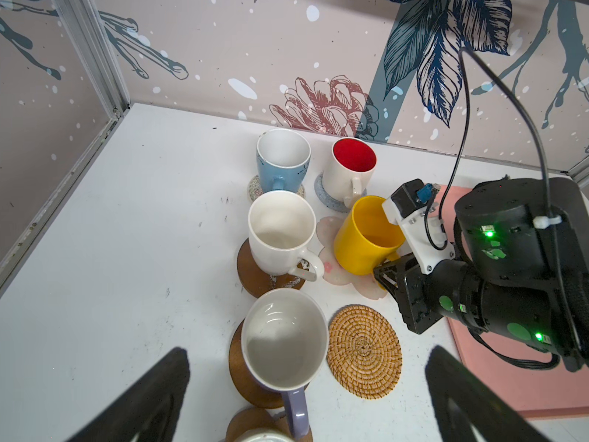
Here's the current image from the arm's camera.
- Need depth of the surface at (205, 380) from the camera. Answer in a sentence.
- The distance between the camera and the surface at (205, 380) comes out to 30.0 cm.
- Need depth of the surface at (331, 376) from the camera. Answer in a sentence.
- The distance between the camera and the surface at (331, 376) comes out to 31.9 cm.
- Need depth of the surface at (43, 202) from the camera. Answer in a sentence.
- The distance between the camera and the surface at (43, 202) comes out to 44.2 cm.
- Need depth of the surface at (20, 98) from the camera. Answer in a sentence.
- The distance between the camera and the surface at (20, 98) comes out to 38.3 cm.
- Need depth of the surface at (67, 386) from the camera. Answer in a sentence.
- The distance between the camera and the surface at (67, 386) comes out to 28.3 cm.
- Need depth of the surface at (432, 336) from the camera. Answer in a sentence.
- The distance between the camera and the surface at (432, 336) comes out to 36.3 cm.
